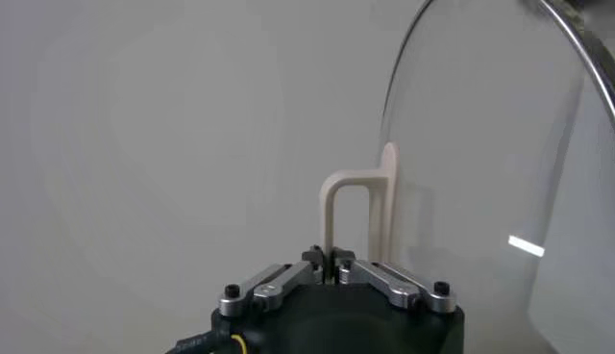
Measured in 3D, the distance from pixel (180,202) to pixel (196,195) is 0.037m.
Pixel (171,169) lies at a distance from pixel (282,246) of about 0.243m.
From the lens, pixel (180,202) is about 0.580m away.
The estimated depth of pixel (282,246) from the camera is 0.573m.
Pixel (94,89) and pixel (108,108) are 0.039m apart.
The camera sees pixel (171,169) at a depth of 0.568m.
